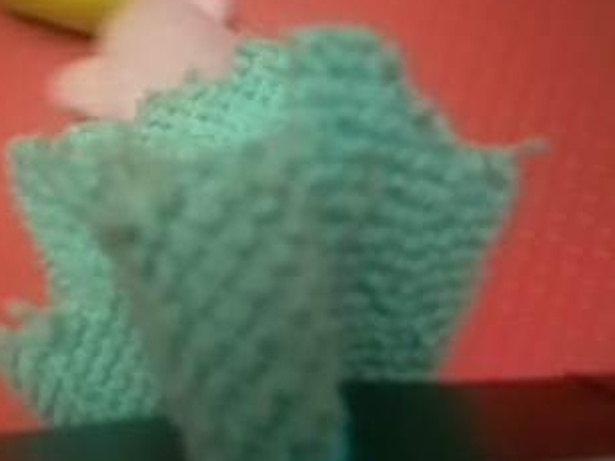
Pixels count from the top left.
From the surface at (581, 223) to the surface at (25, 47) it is 17 centimetres.
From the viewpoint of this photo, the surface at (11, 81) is 18 centimetres away.
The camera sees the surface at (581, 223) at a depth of 20 centimetres.
